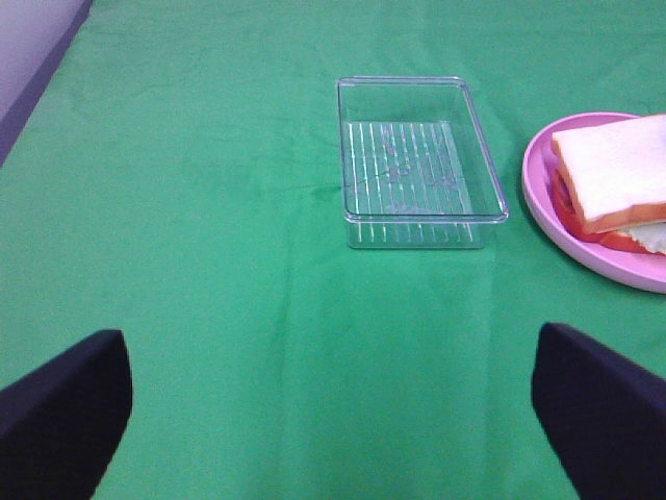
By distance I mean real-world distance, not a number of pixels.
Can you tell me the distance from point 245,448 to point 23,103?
1.531ft

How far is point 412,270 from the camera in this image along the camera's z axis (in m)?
0.435

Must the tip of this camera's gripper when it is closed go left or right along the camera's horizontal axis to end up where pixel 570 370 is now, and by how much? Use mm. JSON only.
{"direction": "right", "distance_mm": 49}

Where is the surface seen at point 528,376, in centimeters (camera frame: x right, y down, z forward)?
(14.4, 10.9, 37.8)

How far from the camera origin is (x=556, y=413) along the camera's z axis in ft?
0.367

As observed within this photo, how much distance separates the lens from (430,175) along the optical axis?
50.7 centimetres

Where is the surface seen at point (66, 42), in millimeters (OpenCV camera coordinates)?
(-330, -230, 646)

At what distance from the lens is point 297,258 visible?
0.438 metres

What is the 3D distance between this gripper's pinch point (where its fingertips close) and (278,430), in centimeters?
25.2

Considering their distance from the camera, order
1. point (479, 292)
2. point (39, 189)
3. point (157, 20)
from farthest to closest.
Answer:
point (157, 20)
point (39, 189)
point (479, 292)

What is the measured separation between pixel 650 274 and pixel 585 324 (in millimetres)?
79

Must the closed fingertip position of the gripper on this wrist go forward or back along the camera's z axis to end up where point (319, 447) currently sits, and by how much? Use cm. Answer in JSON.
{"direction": "forward", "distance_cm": 22.0}

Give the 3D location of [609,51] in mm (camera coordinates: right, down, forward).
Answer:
(354, -223, 660)

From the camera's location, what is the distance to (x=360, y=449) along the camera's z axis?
341 millimetres

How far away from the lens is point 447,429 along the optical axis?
35.1 cm

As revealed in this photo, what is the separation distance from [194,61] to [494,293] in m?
0.433

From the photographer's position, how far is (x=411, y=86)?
0.531 metres

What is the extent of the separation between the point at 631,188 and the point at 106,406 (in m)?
0.450

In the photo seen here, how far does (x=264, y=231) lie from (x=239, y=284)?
5.8cm

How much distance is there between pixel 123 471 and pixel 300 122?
0.362 meters

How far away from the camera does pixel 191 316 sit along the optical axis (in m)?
0.399

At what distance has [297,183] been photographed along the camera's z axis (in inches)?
19.44

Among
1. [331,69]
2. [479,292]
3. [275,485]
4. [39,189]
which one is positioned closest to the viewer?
[275,485]

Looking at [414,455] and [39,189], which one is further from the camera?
[39,189]

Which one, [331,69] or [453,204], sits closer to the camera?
[453,204]

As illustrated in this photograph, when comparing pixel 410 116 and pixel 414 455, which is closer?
pixel 414 455

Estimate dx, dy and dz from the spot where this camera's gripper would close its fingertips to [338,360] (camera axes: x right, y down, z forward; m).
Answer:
(0.006, 0.067, 0.260)
